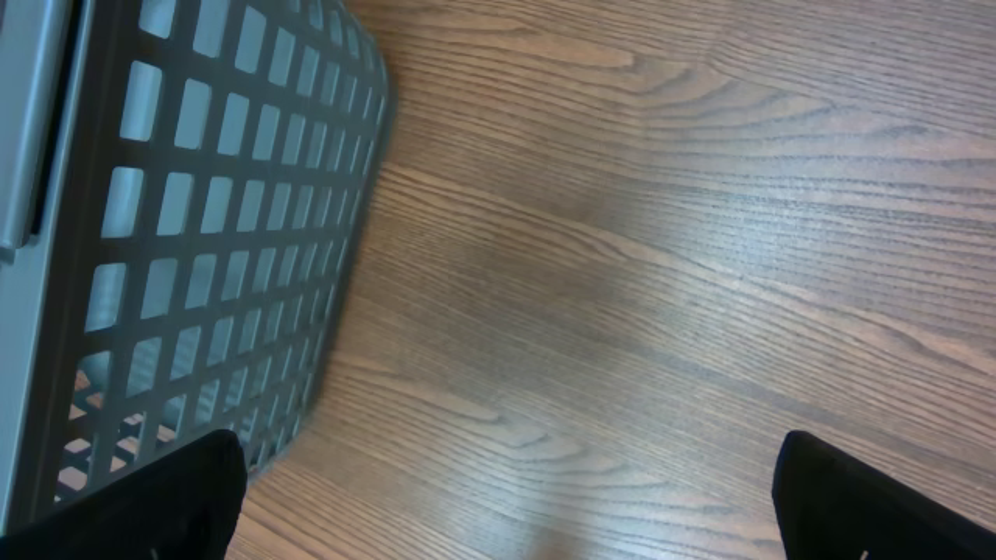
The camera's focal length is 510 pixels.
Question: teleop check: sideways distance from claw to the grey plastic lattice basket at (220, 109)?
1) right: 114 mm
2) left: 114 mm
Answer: 2

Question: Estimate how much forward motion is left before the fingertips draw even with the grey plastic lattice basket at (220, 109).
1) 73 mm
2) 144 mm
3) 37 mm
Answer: 2

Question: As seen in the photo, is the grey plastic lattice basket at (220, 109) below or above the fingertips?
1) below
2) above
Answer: 2

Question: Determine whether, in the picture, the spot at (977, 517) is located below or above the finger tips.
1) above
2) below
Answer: 2

